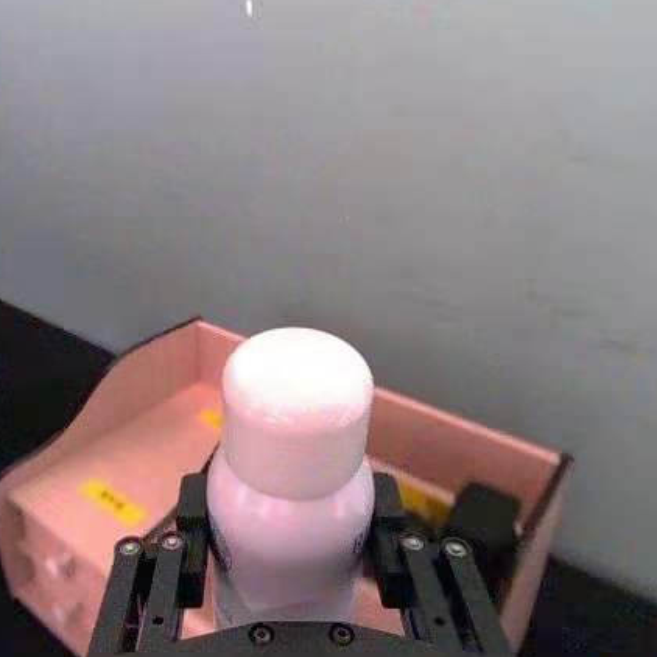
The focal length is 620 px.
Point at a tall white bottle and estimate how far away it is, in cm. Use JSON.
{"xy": [288, 475], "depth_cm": 12.7}
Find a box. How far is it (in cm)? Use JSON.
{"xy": [101, 483], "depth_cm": 38.5}
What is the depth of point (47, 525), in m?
0.352
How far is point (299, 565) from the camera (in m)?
0.135
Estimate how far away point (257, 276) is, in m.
0.546
